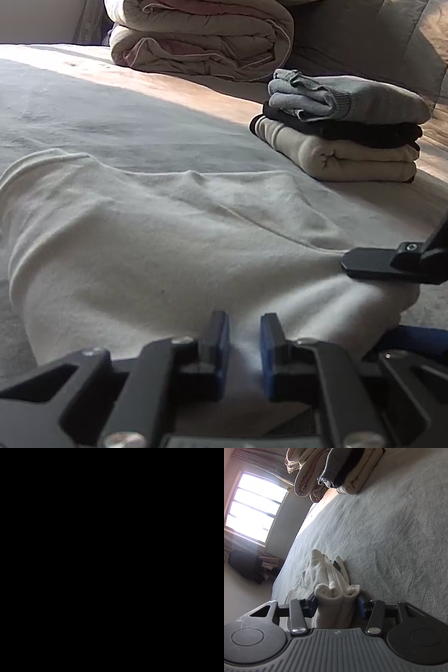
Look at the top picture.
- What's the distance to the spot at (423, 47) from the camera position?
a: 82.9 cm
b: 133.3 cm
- a: 82.9 cm
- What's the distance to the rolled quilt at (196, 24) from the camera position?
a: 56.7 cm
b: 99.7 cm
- b: 99.7 cm
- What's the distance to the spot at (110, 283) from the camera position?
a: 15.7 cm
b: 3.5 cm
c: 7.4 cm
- a: 15.7 cm
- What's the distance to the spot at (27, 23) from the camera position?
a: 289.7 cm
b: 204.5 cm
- b: 204.5 cm
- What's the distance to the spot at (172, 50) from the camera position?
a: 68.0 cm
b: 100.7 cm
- b: 100.7 cm
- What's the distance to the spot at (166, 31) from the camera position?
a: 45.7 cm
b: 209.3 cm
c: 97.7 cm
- c: 97.7 cm
